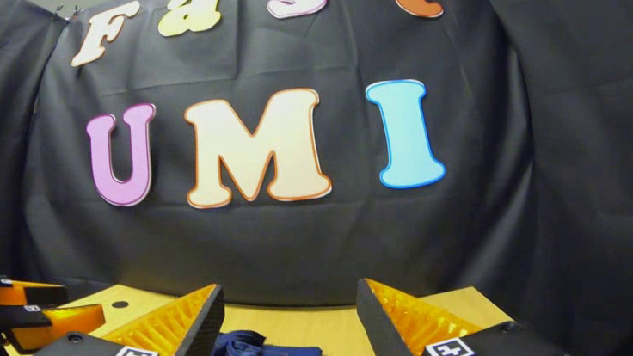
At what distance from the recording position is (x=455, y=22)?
0.65 metres

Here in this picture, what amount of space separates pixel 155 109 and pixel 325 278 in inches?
26.84

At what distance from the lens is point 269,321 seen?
1.895ft

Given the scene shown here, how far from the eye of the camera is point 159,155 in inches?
25.22

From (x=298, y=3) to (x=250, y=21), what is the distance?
170 mm

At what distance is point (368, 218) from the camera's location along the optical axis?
62.4 cm

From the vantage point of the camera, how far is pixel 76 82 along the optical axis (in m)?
0.65

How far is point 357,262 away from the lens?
0.63m

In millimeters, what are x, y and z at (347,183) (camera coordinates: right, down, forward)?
(73, 15, 632)

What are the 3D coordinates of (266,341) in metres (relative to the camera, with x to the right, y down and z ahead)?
(-0.096, 0.401, 0.484)

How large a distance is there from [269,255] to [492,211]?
0.59 m

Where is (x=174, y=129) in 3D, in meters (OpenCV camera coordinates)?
(-0.378, -0.145, 0.650)

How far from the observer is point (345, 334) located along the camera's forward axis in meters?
0.50

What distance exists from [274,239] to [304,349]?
30.2cm

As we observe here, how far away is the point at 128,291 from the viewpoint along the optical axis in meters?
0.66

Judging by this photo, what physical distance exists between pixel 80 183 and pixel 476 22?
4.635 ft

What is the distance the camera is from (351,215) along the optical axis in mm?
626

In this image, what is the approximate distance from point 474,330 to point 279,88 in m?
0.69
